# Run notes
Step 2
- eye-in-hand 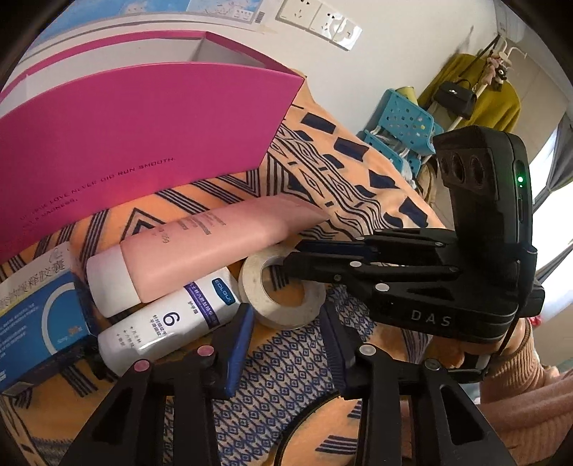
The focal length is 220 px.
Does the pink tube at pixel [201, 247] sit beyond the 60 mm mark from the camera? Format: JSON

{"result": true}

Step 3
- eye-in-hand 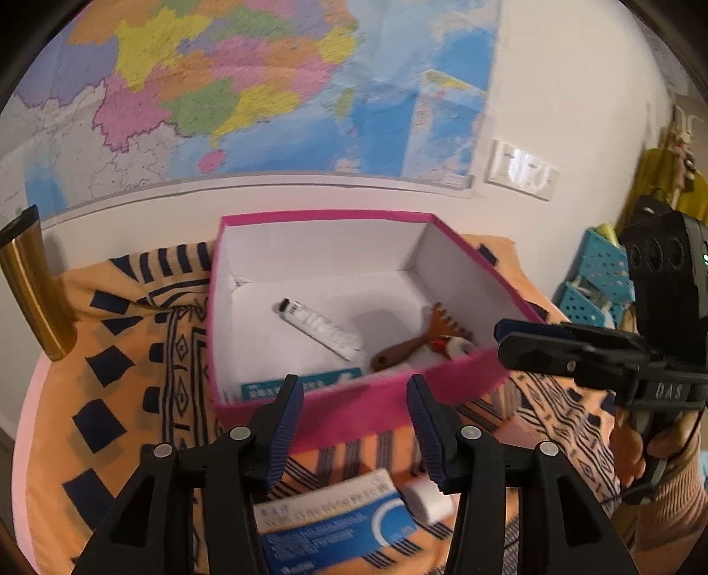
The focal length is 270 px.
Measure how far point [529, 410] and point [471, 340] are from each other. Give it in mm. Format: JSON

{"result_mm": 121}

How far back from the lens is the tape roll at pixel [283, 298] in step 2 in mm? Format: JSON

{"result_mm": 146}

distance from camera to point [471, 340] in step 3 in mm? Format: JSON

{"result_mm": 329}

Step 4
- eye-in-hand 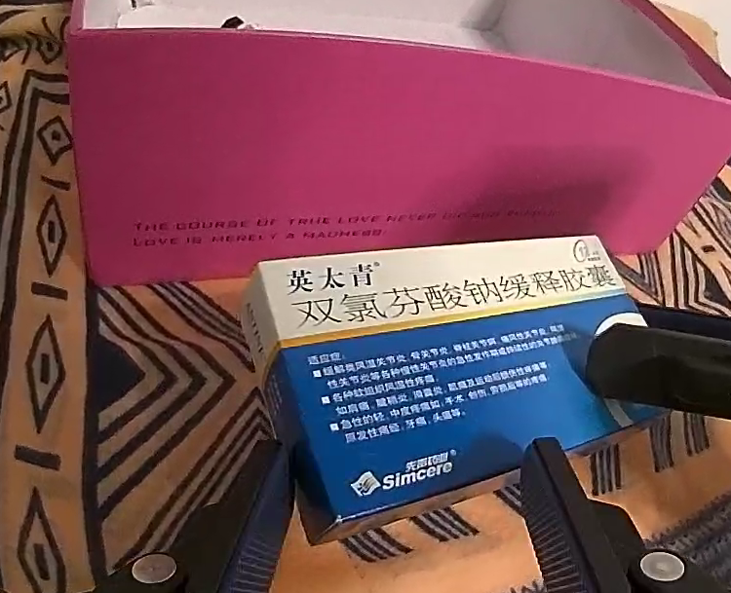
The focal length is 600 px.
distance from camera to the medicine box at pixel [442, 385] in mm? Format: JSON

{"result_mm": 129}

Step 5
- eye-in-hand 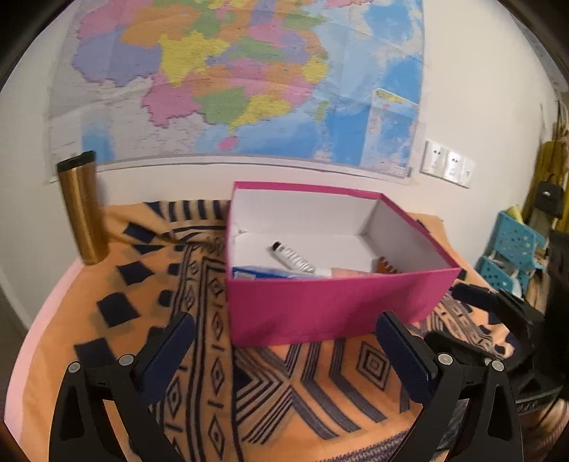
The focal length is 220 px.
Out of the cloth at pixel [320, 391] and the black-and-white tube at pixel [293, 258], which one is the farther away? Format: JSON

{"result": "black-and-white tube"}

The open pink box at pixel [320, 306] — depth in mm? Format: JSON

{"result_mm": 199}

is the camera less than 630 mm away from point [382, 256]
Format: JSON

{"result": true}

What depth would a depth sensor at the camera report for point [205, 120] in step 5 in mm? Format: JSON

{"result_mm": 330}

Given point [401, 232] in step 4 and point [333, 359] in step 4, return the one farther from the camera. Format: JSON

{"result": "point [401, 232] in step 4"}

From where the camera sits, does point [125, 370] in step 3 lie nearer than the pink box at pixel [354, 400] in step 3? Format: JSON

{"result": false}

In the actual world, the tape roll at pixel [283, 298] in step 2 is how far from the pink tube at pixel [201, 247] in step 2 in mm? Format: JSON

{"result_mm": 64}

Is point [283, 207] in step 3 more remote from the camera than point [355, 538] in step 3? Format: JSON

{"result": true}

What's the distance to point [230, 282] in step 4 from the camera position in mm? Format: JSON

{"result_mm": 230}

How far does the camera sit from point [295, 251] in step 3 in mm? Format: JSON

{"result_mm": 343}

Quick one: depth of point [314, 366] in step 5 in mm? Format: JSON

{"result_mm": 215}

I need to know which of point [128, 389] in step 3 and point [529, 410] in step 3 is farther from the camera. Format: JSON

{"result": "point [529, 410] in step 3"}

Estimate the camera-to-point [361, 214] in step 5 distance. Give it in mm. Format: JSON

{"result_mm": 429}

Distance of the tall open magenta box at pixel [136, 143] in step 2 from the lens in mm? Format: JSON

{"result_mm": 103}

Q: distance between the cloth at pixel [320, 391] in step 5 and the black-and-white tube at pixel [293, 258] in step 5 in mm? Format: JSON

{"result_mm": 200}

